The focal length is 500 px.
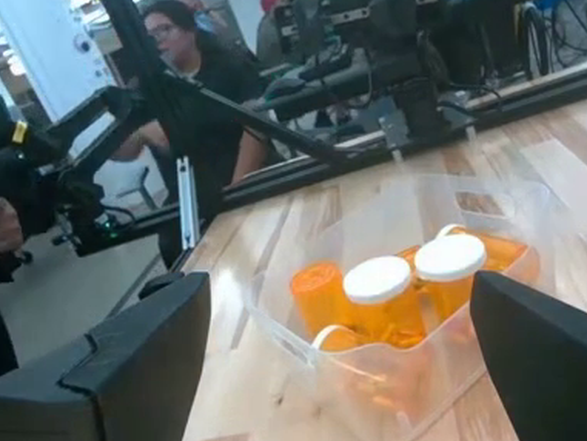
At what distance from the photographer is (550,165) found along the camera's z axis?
0.535m

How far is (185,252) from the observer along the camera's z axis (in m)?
0.719

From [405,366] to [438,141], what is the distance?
0.497 metres

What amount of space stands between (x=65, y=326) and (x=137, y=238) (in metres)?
2.145

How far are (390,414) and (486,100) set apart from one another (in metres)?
0.580

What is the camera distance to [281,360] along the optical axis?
41.1 centimetres

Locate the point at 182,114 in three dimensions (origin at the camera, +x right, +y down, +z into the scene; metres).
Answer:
(-0.172, -0.164, 0.774)

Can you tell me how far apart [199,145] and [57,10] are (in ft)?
11.229

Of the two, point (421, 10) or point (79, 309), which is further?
point (79, 309)

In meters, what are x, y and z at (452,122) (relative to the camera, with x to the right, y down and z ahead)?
(0.227, -0.140, 0.713)

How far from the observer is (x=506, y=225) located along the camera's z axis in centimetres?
46.2

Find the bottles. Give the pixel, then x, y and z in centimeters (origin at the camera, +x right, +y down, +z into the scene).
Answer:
(378, 287), at (5.2, 4.1, 31.1)

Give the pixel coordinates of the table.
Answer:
[239, 295]

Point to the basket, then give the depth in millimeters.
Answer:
(418, 364), 285 millimeters

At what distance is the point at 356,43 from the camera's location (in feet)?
1.820

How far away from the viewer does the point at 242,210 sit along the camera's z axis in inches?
31.43

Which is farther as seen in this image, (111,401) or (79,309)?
(79,309)

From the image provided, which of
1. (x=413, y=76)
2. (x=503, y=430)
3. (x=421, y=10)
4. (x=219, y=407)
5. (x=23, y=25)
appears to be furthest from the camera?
(x=23, y=25)

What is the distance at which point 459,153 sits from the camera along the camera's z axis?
2.188 ft

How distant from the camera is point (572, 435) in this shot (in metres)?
0.074
